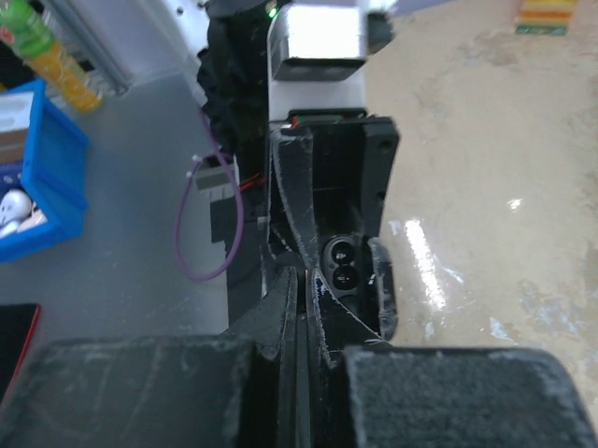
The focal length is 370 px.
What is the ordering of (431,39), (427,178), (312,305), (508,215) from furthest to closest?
(431,39)
(427,178)
(508,215)
(312,305)

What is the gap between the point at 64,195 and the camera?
51.8cm

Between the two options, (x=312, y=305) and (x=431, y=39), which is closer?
(x=312, y=305)

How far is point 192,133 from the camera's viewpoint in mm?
595

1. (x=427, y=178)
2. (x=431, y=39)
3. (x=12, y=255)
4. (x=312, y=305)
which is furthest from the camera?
(x=431, y=39)

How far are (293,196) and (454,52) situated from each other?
506 mm

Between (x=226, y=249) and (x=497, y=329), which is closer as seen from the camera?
(x=497, y=329)

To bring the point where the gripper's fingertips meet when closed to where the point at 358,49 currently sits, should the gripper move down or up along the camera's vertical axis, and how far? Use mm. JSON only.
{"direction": "up", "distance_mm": 101}

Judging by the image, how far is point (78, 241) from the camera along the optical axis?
1.773 feet

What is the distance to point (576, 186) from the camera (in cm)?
43.5

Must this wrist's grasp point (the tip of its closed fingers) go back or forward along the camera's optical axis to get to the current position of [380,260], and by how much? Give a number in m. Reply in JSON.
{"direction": "forward", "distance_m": 0.053}

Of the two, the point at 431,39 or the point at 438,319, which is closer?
the point at 438,319

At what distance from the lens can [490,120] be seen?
0.502 meters

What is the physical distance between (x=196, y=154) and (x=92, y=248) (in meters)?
0.206

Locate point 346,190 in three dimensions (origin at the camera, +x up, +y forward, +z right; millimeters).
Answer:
(26, 244, 26)

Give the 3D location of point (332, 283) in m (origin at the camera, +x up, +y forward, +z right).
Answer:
(-0.031, 0.215, 0.015)

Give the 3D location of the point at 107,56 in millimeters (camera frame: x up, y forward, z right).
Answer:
(309, 647, -353)

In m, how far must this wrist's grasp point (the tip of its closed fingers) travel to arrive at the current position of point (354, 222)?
0.091

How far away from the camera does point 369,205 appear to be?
0.740ft

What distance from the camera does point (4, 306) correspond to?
506 millimetres

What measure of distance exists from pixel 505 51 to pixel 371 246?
0.522 meters

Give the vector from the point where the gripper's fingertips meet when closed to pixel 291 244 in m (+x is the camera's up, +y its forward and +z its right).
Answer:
(0.009, 0.087, -0.008)

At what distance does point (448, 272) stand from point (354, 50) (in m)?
0.314

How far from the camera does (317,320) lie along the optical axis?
8.9 centimetres

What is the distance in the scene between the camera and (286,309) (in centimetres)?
9.6

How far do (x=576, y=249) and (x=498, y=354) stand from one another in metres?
0.463

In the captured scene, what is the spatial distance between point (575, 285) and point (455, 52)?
391 millimetres
